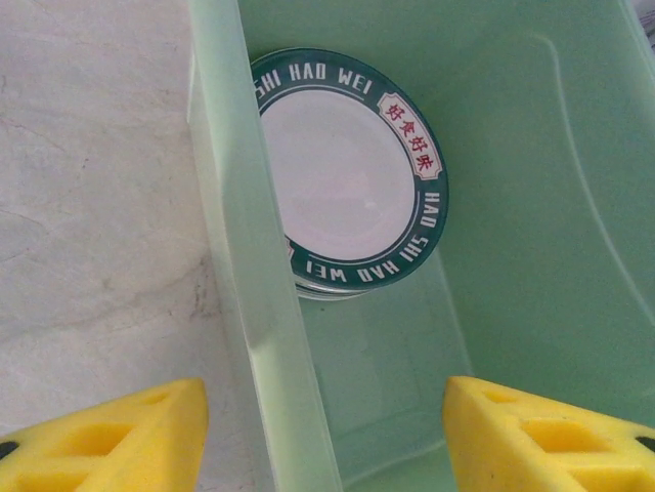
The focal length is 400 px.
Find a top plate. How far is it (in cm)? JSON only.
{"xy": [348, 174], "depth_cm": 30.7}
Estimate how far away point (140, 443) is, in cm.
6.3
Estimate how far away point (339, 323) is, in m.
0.313
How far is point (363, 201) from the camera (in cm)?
30.3
